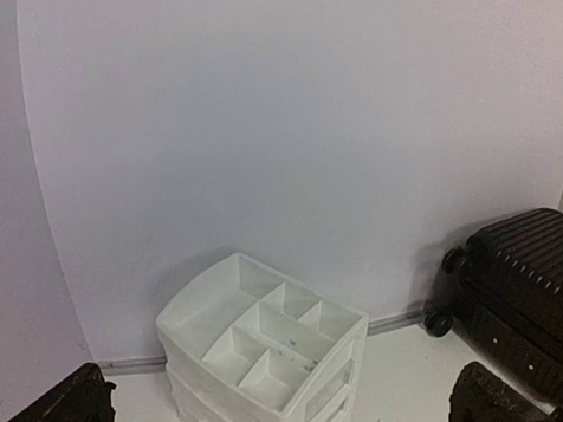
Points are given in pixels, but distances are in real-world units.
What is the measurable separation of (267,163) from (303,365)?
1.041 feet

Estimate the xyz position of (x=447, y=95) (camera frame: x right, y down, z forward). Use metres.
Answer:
(0.298, -0.205, 0.663)

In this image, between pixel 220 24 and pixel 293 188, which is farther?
pixel 293 188

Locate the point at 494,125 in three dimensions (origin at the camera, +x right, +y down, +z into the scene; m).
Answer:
(0.431, -0.167, 0.726)

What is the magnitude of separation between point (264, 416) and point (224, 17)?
508 millimetres

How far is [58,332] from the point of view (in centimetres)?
54.6

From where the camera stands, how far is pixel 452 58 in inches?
24.97

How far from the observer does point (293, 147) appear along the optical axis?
62.8cm

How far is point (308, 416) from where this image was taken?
17.89 inches

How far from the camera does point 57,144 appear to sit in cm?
52.2

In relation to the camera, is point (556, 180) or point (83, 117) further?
point (556, 180)

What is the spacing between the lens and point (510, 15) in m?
0.62

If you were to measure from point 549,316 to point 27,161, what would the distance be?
2.804 ft

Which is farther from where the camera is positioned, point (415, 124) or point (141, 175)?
point (415, 124)

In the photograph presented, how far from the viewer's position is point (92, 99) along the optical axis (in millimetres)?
511

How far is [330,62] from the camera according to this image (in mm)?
581

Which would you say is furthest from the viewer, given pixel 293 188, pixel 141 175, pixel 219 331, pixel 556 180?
pixel 556 180

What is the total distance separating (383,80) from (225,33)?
0.27 meters

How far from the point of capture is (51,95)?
489 millimetres

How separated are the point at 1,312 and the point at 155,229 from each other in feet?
0.96

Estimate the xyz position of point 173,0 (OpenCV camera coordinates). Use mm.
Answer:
(-148, -282, 482)

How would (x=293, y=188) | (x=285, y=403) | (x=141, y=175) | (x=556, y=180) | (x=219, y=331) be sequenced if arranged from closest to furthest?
(x=285, y=403)
(x=219, y=331)
(x=141, y=175)
(x=293, y=188)
(x=556, y=180)

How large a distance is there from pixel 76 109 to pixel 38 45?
0.356 feet
